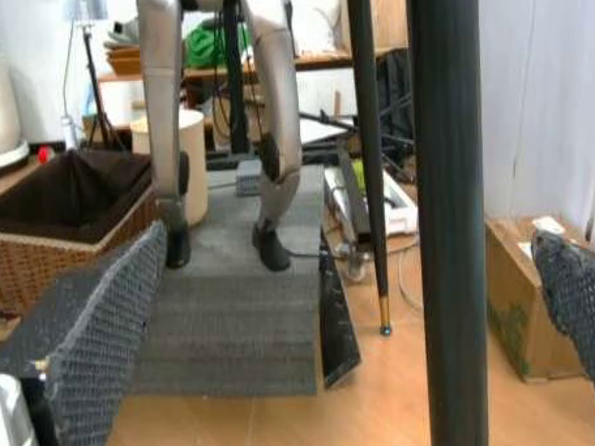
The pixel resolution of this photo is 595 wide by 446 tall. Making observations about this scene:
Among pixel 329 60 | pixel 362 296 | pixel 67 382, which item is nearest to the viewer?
pixel 67 382

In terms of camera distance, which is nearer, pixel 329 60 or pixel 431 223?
pixel 431 223

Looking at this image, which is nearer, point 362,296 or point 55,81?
point 362,296

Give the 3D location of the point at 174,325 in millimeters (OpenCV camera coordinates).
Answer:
(-305, 189, 1045)

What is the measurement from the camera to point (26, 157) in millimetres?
2540

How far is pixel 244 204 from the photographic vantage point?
1.57 m

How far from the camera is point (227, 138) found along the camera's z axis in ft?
7.25

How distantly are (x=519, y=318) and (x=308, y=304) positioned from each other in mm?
500

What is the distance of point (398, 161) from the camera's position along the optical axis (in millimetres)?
2001

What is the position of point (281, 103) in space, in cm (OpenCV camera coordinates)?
(-3.7, -20.9, 98.1)

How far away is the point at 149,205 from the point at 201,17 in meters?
1.43

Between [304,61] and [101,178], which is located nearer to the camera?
[101,178]

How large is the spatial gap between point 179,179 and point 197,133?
0.34m

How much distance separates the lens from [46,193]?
47.47 inches

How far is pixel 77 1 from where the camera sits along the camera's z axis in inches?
75.70

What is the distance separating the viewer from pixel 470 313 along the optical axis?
0.30 meters

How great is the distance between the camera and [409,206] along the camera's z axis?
1.56 m

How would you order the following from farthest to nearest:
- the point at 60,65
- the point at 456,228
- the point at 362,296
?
the point at 60,65, the point at 362,296, the point at 456,228

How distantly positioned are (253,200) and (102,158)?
52.8 cm

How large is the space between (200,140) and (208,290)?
0.43 metres

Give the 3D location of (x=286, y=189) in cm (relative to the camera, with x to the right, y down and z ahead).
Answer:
(-2.6, -6.4, 105.5)

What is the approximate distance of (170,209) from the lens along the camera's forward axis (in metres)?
1.10

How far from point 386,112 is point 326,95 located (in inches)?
13.30
